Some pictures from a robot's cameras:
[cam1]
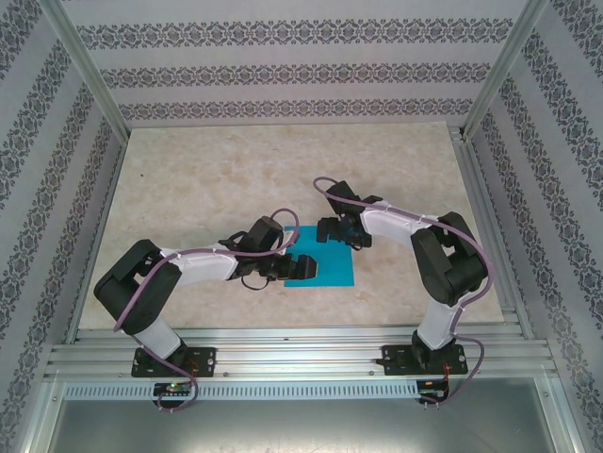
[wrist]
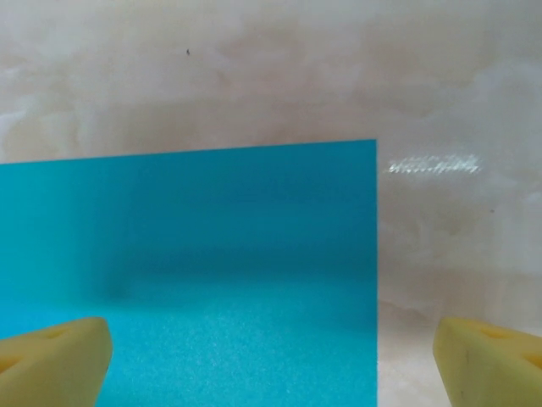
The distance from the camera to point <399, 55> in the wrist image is 87 mm.
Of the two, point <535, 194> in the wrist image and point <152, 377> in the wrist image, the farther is point <152, 377> in the wrist image.
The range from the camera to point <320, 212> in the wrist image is 96 mm.
